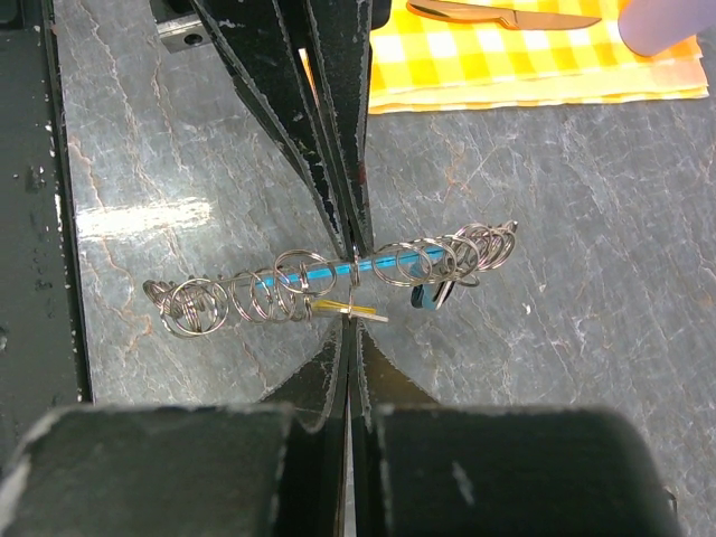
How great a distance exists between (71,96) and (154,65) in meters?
0.064

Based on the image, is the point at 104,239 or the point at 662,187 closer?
the point at 104,239

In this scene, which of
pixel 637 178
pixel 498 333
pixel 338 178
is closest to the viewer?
pixel 338 178

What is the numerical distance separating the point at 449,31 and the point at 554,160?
155mm

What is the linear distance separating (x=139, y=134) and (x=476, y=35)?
309 mm

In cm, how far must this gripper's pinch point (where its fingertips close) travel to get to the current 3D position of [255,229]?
20.9

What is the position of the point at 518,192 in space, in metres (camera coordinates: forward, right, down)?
(0.401, 0.150, -0.070)

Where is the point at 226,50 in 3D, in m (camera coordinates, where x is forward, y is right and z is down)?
(0.104, -0.031, -0.052)

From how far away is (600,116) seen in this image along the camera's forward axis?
43.7 centimetres

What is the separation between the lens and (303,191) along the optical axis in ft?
1.148

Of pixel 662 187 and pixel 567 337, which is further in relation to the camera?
pixel 662 187

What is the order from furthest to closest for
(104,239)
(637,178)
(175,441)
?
1. (637,178)
2. (104,239)
3. (175,441)

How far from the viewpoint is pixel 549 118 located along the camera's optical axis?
42.1cm

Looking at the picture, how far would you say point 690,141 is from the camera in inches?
18.30

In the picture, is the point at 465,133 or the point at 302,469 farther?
the point at 465,133

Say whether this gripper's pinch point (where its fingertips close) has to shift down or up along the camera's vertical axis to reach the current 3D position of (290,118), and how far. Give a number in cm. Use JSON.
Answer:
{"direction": "up", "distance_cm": 6.0}

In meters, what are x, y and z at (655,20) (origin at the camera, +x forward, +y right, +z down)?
(0.420, 0.290, -0.241)

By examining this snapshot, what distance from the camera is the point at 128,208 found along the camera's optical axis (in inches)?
12.42

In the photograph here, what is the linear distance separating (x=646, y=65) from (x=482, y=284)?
1.015ft

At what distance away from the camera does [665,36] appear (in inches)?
16.77

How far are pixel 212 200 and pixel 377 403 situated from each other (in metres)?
0.285

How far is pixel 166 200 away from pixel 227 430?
324mm

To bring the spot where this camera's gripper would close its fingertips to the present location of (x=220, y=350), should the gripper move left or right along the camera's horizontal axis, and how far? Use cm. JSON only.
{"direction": "left", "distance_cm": 9.7}

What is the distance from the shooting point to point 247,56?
0.102m

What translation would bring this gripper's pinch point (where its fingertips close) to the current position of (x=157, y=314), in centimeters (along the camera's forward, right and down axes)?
(16.4, -14.1, 1.2)

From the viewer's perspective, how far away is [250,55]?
102 millimetres

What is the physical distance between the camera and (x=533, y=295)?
1.284ft
